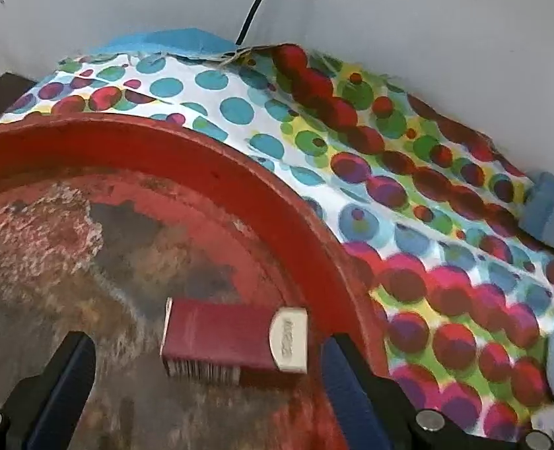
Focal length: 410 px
> I'm trying to figure out if the point at (490, 326) or the point at (174, 2) is closer to the camera. Which?
The point at (490, 326).
> The point at (168, 154) vs the point at (261, 379), which is nearer the lens?
The point at (261, 379).
> From where the camera is, is the point at (20, 311) the more distant one compared to the point at (387, 407)? (yes/no)
Yes.
> So how far away from us is the point at (231, 66) in this picture? No need to be exact.
About 0.30 meters.
> need distance the point at (168, 154) to the point at (20, 311)
No need to be exact.
About 0.13 meters.
